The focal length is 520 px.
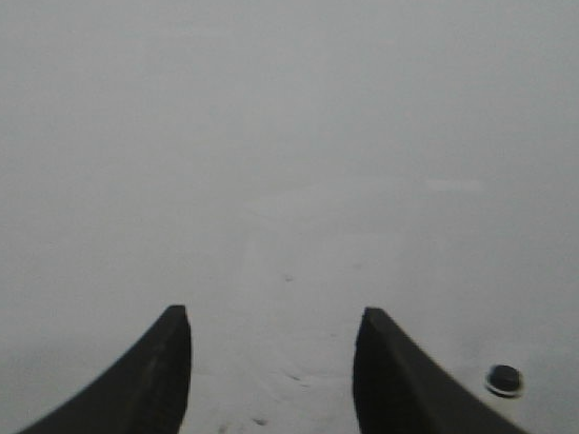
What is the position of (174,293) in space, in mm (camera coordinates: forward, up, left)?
(225, -33, 50)

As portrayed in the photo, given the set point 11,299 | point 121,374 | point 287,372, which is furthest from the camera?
point 287,372

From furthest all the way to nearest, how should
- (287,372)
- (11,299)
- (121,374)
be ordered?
(287,372), (11,299), (121,374)

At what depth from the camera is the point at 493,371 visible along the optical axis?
25.8cm

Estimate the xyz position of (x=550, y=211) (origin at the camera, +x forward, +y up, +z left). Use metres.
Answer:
(0.245, 0.003, -0.120)

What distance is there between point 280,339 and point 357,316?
0.118ft

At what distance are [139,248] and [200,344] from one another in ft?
0.165

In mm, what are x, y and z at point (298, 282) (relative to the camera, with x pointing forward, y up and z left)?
(229, -29, -4)

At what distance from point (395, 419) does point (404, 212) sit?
0.159 meters

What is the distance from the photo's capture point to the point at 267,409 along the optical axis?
0.244m

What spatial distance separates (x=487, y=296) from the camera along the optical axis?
244 mm

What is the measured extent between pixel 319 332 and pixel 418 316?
0.046 meters

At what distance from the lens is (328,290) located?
0.232 meters

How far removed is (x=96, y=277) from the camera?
223 millimetres

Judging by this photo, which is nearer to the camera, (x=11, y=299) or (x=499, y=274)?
(x=11, y=299)

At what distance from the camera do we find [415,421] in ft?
0.257

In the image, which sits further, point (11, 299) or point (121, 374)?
point (11, 299)

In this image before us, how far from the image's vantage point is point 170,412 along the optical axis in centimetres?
9.2

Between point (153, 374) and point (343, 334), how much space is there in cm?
16.4

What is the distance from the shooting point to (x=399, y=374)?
87mm

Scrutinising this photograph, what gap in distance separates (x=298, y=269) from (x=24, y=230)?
0.397ft

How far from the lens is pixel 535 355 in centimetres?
25.9

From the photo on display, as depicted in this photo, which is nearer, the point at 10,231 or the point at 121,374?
the point at 121,374
